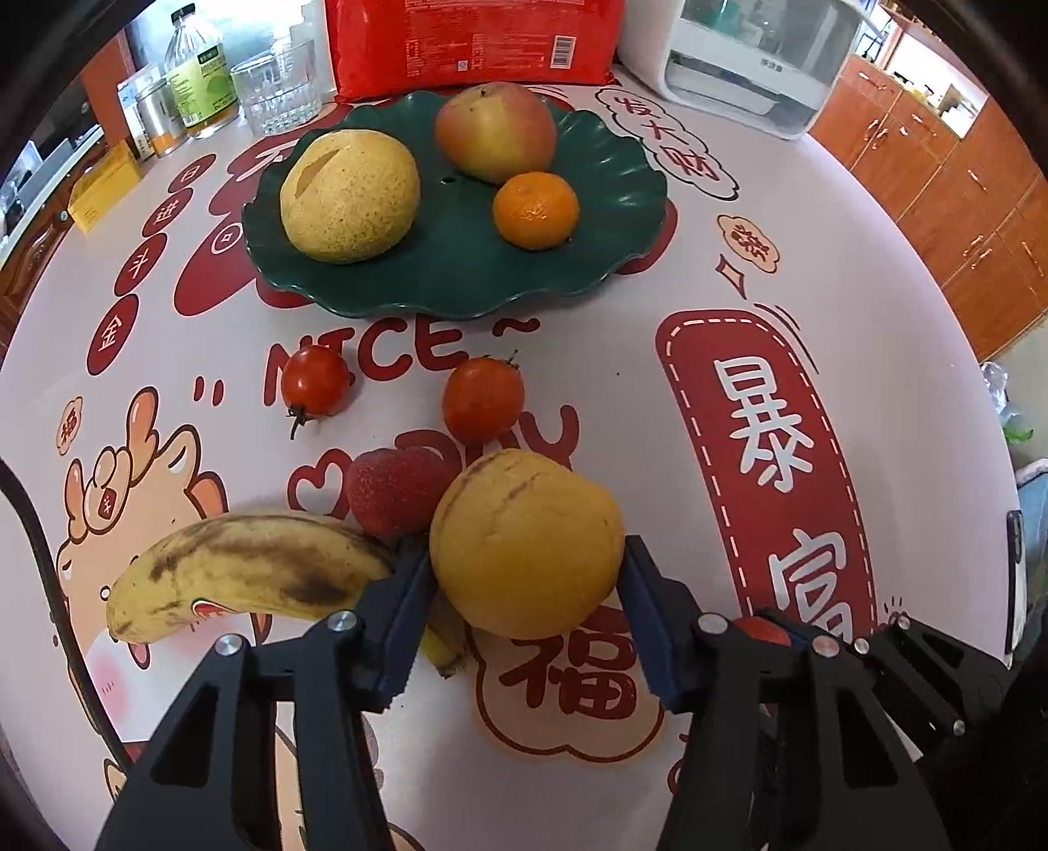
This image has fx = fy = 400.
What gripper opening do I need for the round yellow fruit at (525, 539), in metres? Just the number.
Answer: 0.051
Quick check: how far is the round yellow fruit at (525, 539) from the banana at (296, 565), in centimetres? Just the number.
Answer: 6.7
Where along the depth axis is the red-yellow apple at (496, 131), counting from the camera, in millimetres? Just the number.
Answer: 152
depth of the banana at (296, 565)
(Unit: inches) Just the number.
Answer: 3.9
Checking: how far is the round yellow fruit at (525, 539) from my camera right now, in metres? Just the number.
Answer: 0.091
